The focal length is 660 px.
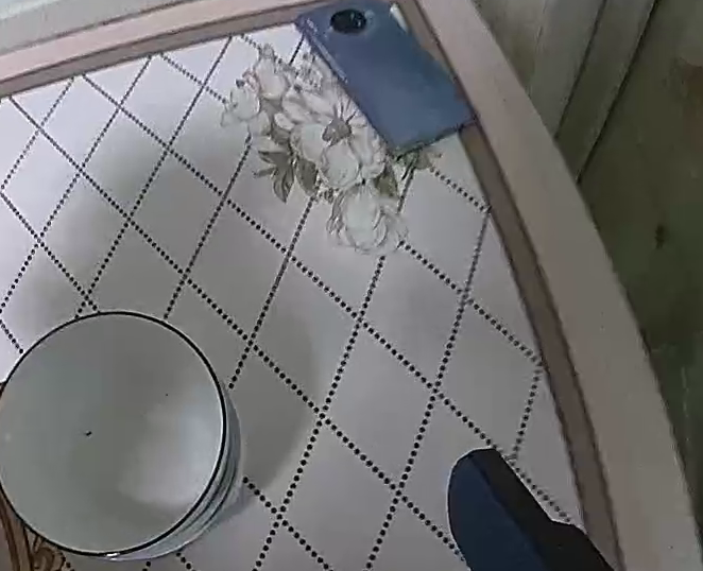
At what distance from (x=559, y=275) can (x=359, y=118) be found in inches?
7.06

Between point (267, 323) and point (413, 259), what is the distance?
3.99 inches

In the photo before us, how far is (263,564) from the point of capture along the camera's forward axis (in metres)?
0.34

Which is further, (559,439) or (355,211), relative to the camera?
(355,211)

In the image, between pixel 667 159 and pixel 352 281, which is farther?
pixel 667 159

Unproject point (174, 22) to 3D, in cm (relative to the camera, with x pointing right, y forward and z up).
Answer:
(-14.3, 50.9, 22.5)

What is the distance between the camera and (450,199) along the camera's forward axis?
0.43 meters

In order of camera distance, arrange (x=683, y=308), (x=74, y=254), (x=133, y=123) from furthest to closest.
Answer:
(x=683, y=308) > (x=133, y=123) > (x=74, y=254)

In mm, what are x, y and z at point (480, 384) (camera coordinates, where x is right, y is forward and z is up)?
(78, 381, -58)

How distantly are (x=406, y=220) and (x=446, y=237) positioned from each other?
29 millimetres

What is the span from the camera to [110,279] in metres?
0.41

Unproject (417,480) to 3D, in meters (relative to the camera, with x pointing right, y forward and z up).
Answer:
(0.041, 0.358, -0.109)

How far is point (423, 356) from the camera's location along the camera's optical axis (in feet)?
1.28

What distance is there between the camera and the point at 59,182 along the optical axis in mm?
443

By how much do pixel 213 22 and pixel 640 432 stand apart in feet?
1.47

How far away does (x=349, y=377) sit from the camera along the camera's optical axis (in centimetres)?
38.3

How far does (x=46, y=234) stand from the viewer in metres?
0.42

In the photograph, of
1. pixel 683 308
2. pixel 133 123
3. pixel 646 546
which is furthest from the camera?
pixel 683 308

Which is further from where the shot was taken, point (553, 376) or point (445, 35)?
point (445, 35)

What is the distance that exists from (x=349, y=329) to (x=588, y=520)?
0.613 ft

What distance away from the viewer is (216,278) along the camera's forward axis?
410mm

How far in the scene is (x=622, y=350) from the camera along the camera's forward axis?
0.39 m

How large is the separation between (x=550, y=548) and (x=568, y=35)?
49.4 centimetres
